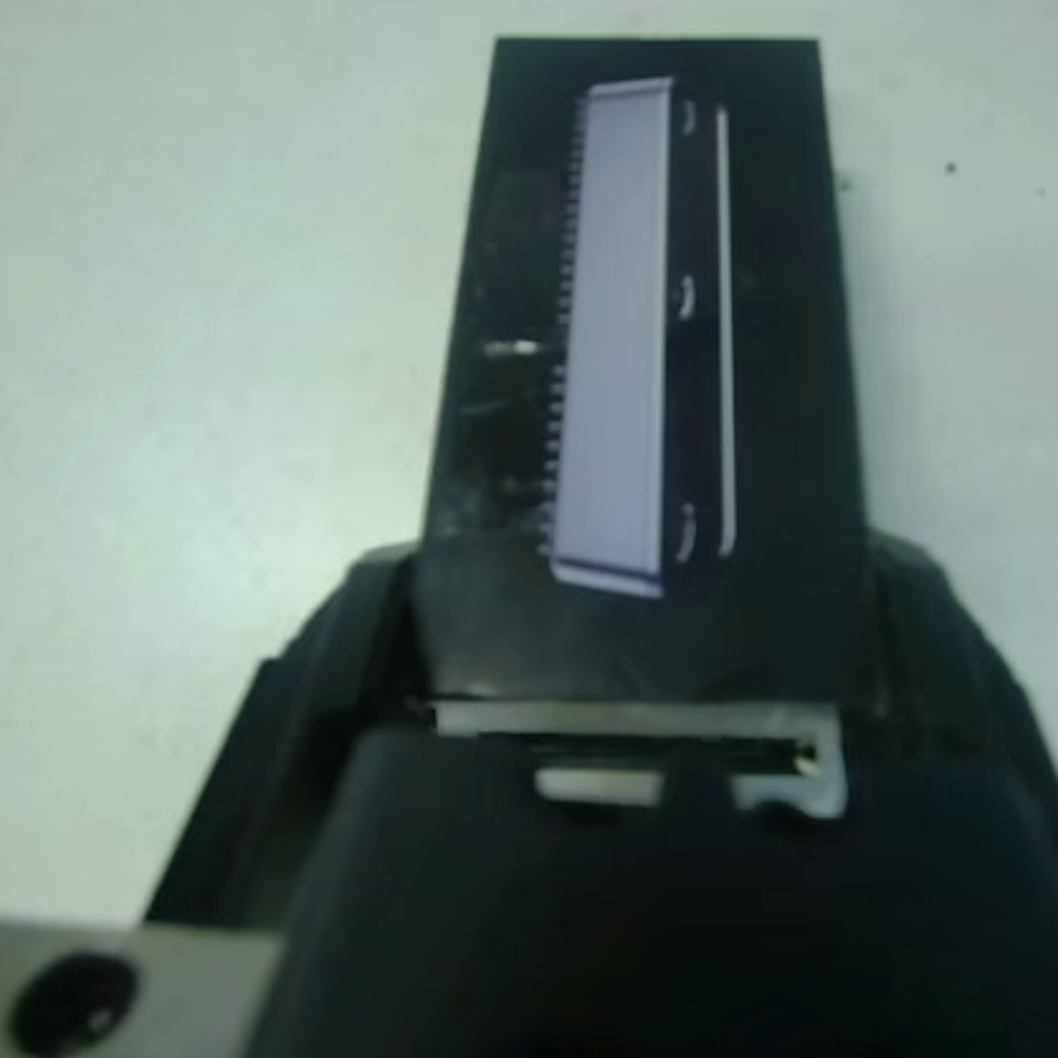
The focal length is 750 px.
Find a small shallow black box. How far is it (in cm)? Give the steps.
Pixel: (644, 532)
Edges: (446, 370), (851, 370)
Size in the image = 851 - 446 = 405 px
Physical size ≈ 5.6 cm
Depth = focal length × physical size / size in the image = 750 × 5.6 / 405 = 10.4 cm
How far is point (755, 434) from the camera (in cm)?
9.9
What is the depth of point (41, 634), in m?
0.137
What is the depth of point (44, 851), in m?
0.130
